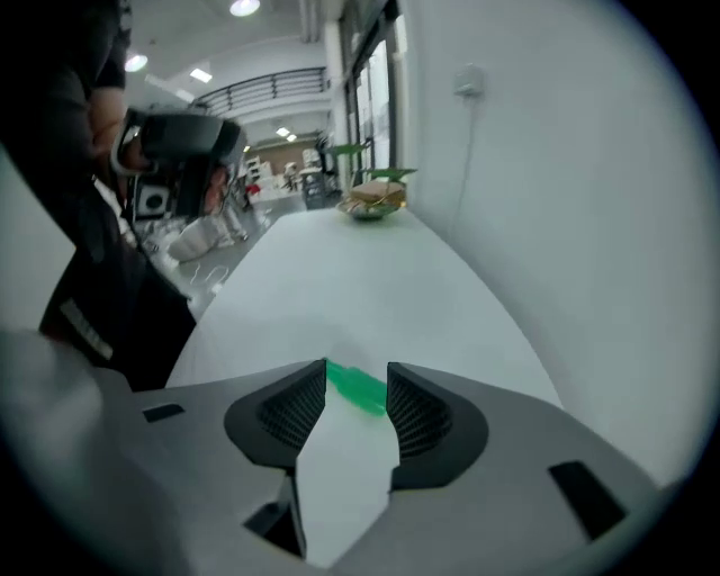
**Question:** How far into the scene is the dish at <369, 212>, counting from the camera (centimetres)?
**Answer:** 58.7 cm

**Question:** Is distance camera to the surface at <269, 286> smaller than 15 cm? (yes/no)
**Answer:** No

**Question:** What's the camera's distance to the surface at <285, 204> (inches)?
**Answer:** 155.4 in

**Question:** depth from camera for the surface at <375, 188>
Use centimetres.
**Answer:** 88.0 cm

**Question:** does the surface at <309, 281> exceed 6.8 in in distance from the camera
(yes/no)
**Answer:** Yes

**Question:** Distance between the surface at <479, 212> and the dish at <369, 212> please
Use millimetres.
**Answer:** 365 mm

